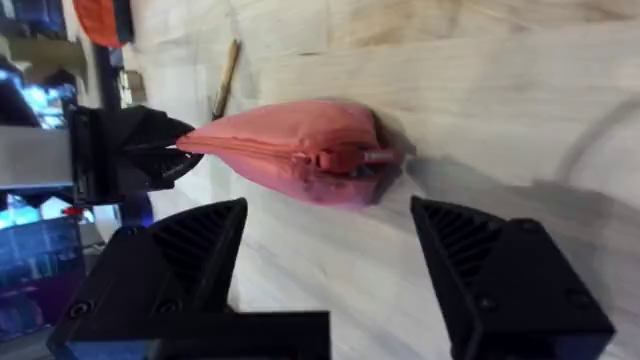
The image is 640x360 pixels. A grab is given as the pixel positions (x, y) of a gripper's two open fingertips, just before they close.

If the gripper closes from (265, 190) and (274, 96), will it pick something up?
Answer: Yes

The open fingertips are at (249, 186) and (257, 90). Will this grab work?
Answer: Yes

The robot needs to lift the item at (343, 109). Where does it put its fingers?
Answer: [[267, 188], [273, 98]]

